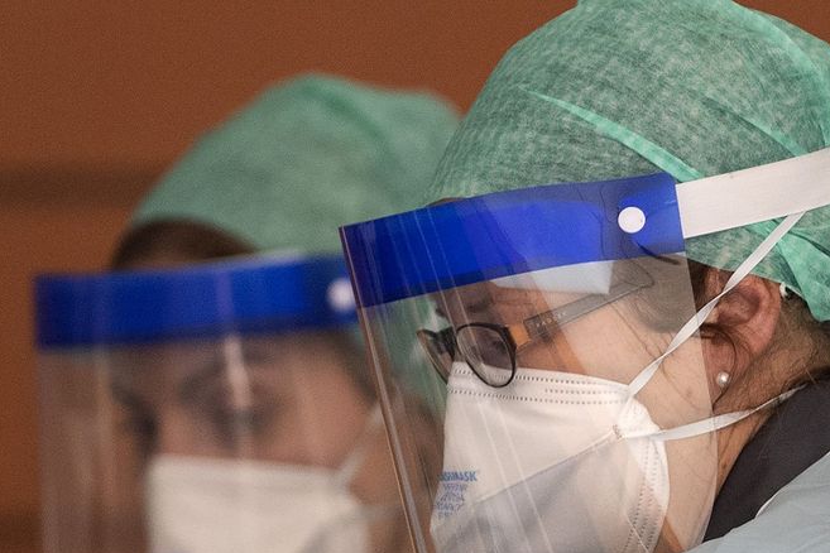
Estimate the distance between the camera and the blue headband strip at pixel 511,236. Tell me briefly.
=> Around 101.3 centimeters.
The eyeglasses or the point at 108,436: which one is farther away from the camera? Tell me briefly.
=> The point at 108,436 is more distant.
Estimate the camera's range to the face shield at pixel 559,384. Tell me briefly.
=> Roughly 102.9 centimeters.
